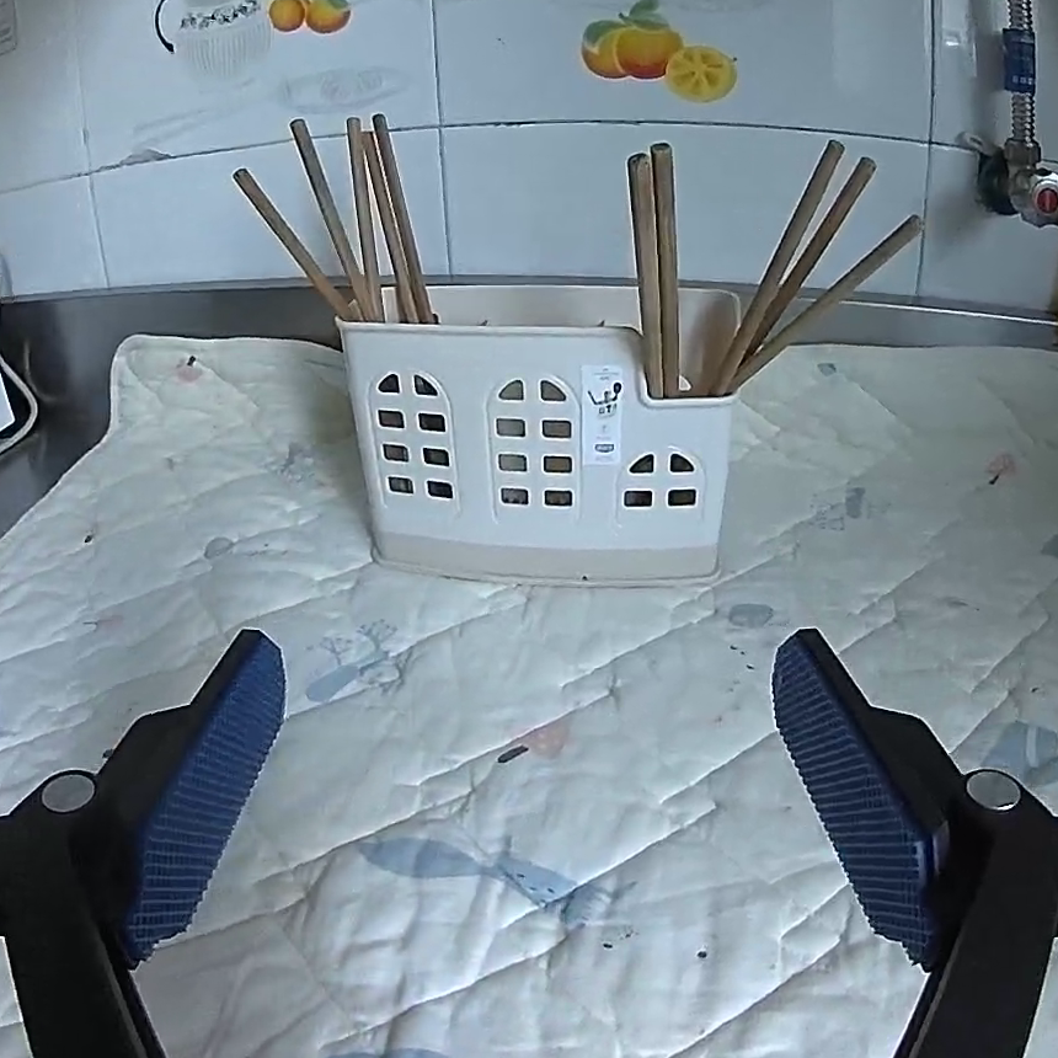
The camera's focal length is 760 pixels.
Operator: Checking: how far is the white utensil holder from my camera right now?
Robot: 369 millimeters
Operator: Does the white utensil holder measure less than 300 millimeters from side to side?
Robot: yes
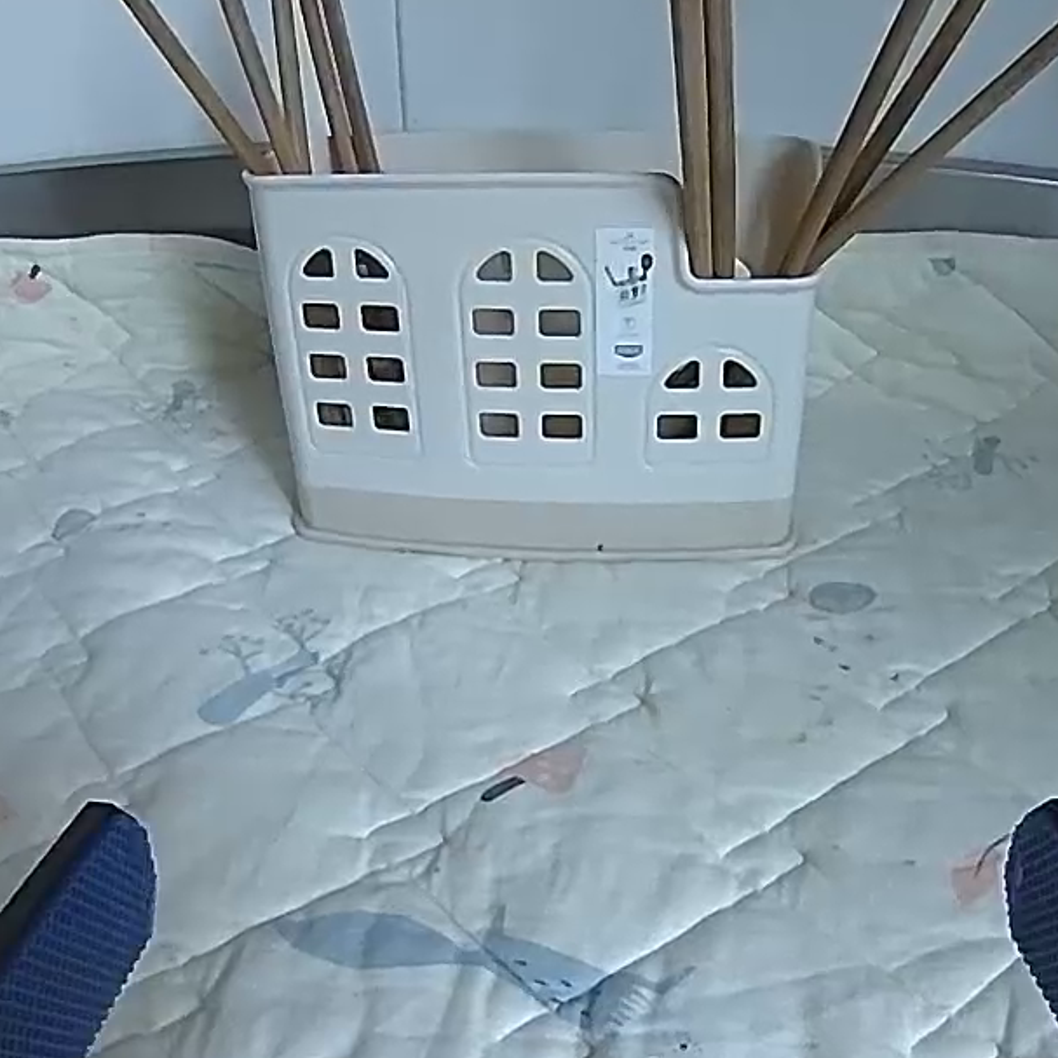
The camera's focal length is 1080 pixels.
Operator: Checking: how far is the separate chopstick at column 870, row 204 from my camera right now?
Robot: 320 millimeters
